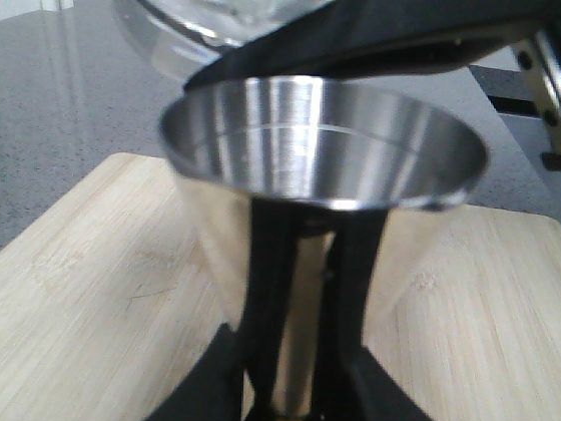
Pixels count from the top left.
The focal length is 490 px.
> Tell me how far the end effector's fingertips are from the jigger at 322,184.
1.9 inches
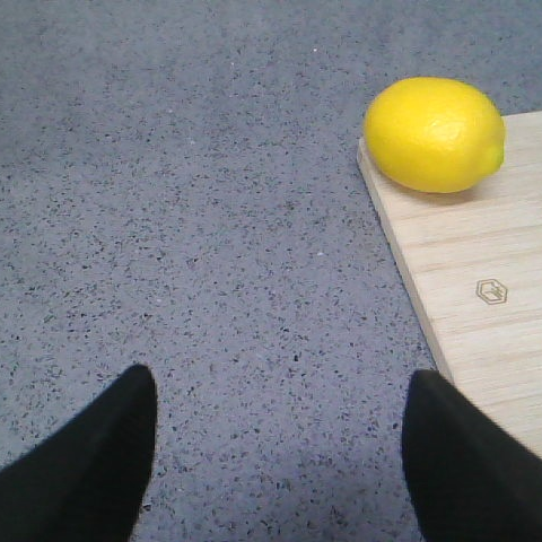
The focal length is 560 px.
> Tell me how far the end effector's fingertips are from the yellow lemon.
9.1 inches
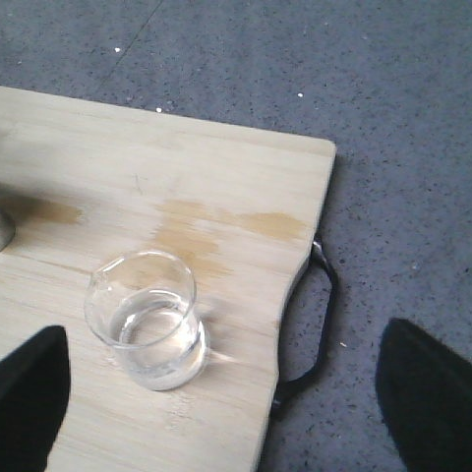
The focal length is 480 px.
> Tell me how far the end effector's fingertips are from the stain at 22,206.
10.2 inches
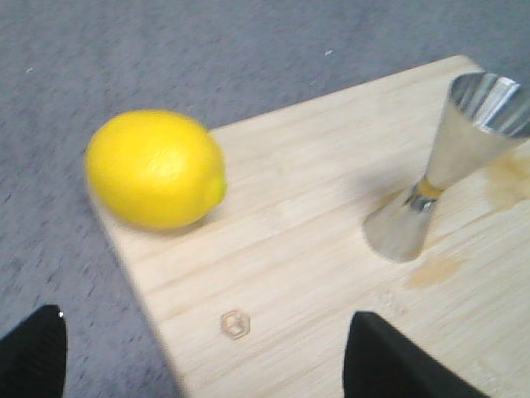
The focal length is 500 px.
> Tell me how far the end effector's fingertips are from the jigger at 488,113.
8.6 inches
